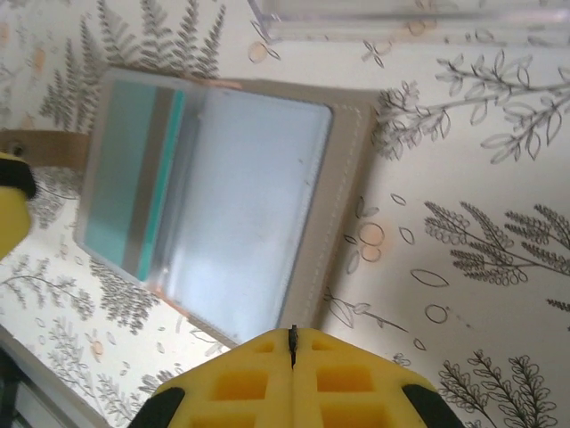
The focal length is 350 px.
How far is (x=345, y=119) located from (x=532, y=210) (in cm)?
6.3

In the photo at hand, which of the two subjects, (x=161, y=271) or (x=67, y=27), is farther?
(x=67, y=27)

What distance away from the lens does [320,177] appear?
4.80 inches

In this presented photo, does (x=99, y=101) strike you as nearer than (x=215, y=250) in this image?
No

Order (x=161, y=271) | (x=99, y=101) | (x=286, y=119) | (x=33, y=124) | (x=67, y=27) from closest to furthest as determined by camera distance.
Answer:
(x=286, y=119), (x=161, y=271), (x=99, y=101), (x=67, y=27), (x=33, y=124)

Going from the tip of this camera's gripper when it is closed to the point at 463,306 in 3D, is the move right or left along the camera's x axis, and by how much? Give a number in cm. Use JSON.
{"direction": "right", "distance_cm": 5.2}

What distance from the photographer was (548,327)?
0.095 meters

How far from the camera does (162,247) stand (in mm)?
156

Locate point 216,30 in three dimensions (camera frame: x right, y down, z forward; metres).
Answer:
(-0.031, -0.081, 0.153)

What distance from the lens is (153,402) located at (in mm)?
60

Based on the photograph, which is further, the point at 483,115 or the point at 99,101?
the point at 99,101

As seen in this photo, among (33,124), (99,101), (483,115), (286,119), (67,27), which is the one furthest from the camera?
(33,124)

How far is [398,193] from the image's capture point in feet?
0.376

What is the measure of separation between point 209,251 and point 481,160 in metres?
0.103

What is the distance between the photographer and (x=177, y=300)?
15.6 centimetres

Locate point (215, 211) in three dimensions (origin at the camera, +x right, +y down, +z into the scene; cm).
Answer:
(-2.9, -0.1, 14.1)

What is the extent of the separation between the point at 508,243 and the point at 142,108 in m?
0.153

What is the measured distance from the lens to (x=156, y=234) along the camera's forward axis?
0.500 ft

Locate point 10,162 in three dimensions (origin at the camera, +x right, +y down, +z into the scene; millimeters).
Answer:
(-109, -20, 134)

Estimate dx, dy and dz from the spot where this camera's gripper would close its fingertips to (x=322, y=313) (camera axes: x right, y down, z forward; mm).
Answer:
(12, 1, 35)

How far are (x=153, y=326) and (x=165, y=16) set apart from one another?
0.154m

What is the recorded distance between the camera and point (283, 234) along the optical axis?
12.6 centimetres

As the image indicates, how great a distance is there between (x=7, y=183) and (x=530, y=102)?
7.21 inches

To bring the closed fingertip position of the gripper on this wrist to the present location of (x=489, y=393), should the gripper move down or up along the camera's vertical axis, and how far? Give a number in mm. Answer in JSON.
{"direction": "down", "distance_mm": 18}

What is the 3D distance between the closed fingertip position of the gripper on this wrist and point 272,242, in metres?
0.044

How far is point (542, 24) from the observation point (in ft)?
0.312

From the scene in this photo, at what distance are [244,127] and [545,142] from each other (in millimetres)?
98
